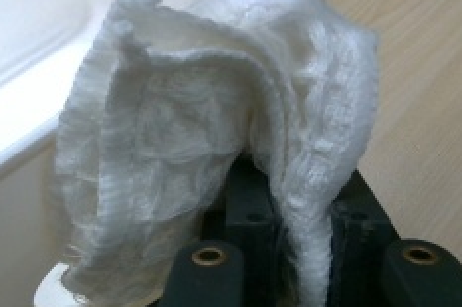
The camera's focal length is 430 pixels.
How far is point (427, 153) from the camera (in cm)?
23.7
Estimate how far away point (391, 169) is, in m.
0.234
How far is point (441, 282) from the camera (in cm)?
6.3
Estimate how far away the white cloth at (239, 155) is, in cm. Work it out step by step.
Physical span ~ 6.4 cm
Opposite edges: (56, 156), (359, 155)
Span in the image = sqrt((359 - 56)**2 + (156 - 155)**2) = 303 px
Distance = focal length * physical span / span in the image = 430 * 6.4 / 303 = 9.1 cm
